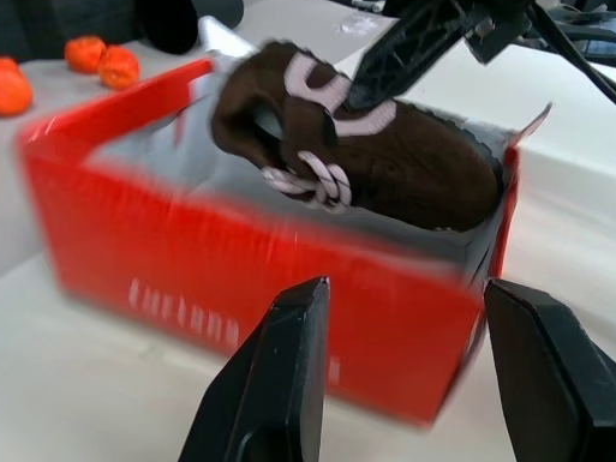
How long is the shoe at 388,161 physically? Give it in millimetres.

128

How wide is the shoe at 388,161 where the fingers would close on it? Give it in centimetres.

5.1

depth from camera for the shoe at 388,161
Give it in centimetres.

20.0

